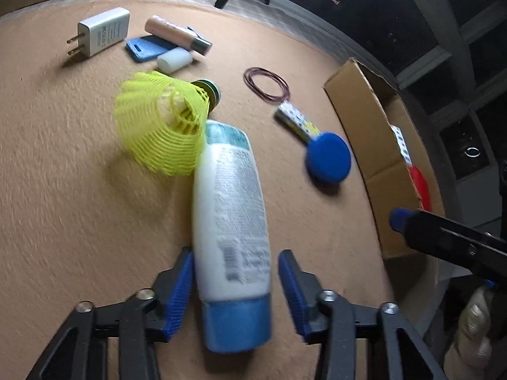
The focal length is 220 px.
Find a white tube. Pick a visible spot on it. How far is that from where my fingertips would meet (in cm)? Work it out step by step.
Where the fingertips would meet: pixel (236, 247), depth: about 13.1 cm
White tube: pixel (228, 215), depth: about 11.3 cm
Ahead = object depth - fingertip depth = 11.3 - 13.1 = -1.8 cm
Right of the fingertips: about -0.4 cm
Down from the fingertips: about -2.2 cm
Straight-line distance = sqrt(ahead^2 + right^2 + down^2) = sqrt((-1.8)^2 + (-0.4)^2 + (-2.2)^2) = 2.9 cm
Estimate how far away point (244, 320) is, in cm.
9.9
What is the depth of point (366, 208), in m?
0.220
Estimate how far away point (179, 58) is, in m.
0.163
